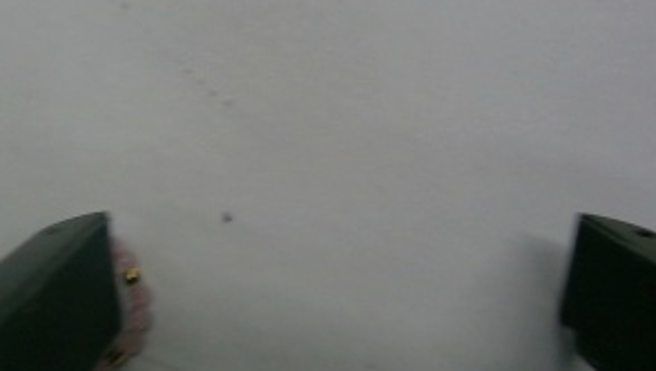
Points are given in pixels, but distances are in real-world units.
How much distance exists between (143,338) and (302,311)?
0.104 feet

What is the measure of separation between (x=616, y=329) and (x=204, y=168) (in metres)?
0.080

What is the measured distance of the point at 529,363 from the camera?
0.098 meters

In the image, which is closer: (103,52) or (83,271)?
(83,271)

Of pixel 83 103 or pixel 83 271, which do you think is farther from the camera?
pixel 83 103

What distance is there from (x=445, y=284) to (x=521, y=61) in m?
0.055

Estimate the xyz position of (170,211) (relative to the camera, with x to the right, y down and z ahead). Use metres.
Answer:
(-0.033, 0.005, 0.099)

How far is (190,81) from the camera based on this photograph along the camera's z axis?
0.350 ft

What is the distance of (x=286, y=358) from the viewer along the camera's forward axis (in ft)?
0.306

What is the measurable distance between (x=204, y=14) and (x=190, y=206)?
45 millimetres

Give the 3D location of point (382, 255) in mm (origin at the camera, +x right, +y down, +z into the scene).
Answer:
(11, 15, 101)

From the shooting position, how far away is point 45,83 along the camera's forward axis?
0.339ft

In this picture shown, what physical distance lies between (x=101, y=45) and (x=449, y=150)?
81 mm

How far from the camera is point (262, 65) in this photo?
0.109 metres

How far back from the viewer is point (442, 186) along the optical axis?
4.17 inches

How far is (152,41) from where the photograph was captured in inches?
4.27

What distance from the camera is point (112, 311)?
0.258 feet

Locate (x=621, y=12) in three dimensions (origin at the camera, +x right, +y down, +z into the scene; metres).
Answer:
(0.070, -0.041, 0.122)

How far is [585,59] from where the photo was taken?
118 millimetres

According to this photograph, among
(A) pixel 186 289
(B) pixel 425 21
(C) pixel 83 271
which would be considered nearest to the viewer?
(C) pixel 83 271

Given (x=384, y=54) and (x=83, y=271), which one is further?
(x=384, y=54)

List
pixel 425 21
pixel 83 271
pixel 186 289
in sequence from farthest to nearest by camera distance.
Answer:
pixel 425 21, pixel 186 289, pixel 83 271
